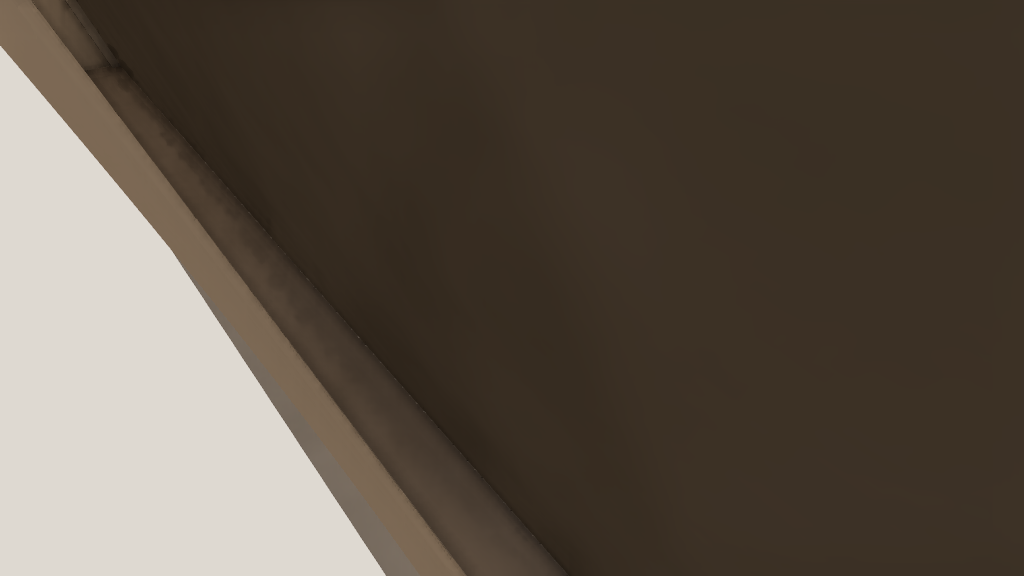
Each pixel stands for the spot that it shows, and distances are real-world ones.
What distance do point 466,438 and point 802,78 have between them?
1.038 meters

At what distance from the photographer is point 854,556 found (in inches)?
10.44

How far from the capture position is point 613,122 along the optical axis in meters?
0.218

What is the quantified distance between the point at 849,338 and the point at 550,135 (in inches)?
8.10

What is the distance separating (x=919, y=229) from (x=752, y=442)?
18.8 cm

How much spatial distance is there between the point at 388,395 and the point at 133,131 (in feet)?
7.831

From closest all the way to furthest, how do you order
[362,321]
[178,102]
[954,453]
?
[954,453], [362,321], [178,102]

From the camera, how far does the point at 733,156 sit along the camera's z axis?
0.183m

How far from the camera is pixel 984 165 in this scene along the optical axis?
0.129 m

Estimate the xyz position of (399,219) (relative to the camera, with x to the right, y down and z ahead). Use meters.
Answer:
(-0.159, -0.097, 0.528)

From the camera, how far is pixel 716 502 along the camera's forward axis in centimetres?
35.0

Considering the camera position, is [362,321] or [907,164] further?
[362,321]

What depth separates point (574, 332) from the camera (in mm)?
366

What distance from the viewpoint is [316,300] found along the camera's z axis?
1553mm

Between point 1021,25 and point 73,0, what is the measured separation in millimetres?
4109

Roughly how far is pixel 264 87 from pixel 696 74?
730 mm

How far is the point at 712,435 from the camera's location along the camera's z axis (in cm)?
30.3

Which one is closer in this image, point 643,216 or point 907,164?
point 907,164

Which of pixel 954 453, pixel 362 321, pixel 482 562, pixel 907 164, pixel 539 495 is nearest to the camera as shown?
pixel 907 164

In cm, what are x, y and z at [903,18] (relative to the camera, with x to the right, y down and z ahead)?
(13.0, -9.0, 12.4)

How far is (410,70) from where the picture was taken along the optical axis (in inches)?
12.90

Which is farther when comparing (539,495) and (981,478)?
(539,495)

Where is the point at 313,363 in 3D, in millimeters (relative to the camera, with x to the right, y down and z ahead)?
(-732, 278, 1378)
